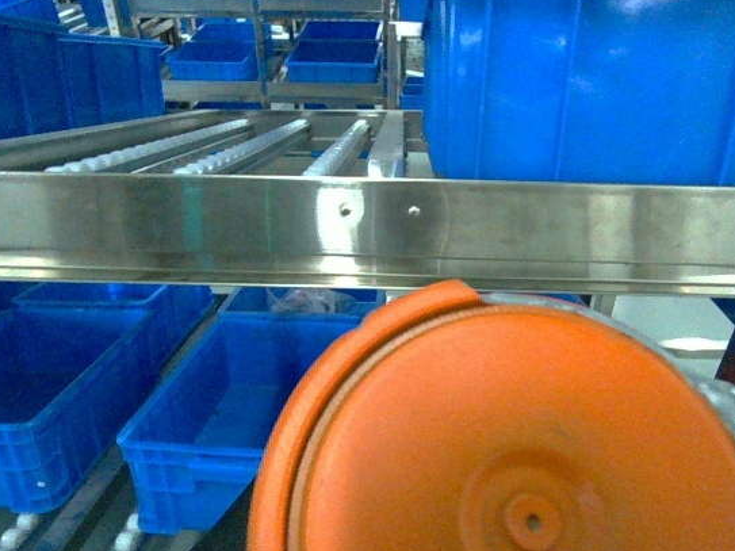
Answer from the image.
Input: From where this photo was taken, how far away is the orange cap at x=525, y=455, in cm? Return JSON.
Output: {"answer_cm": 8.9}
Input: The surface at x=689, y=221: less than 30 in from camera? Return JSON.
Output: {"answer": true}
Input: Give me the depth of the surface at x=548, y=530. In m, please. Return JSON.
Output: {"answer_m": 0.087}
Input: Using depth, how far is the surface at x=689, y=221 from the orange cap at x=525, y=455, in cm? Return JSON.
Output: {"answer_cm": 43.6}
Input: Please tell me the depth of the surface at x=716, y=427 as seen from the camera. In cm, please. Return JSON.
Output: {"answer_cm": 9.2}
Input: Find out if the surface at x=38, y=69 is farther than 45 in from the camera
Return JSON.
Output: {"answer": false}
